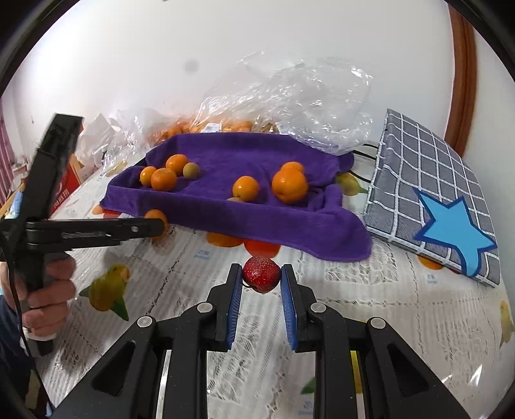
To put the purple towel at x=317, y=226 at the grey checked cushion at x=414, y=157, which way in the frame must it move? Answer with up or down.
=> Up.
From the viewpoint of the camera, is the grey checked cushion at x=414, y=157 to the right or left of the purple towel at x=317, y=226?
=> Right.
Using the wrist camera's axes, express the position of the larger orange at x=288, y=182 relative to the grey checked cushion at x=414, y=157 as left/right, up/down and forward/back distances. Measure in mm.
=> 233 millimeters to the left / 65 millimeters down / 35 millimeters back.
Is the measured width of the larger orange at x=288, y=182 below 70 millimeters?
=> Yes.
